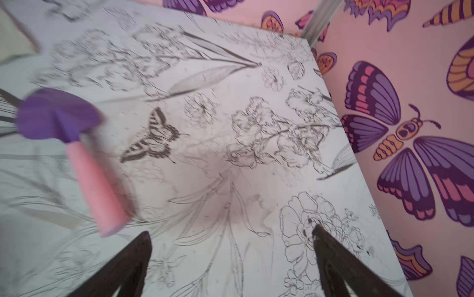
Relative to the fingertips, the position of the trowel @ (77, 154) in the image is higher.
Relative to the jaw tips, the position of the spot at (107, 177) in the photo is higher.
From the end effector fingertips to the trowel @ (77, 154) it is 195 mm.
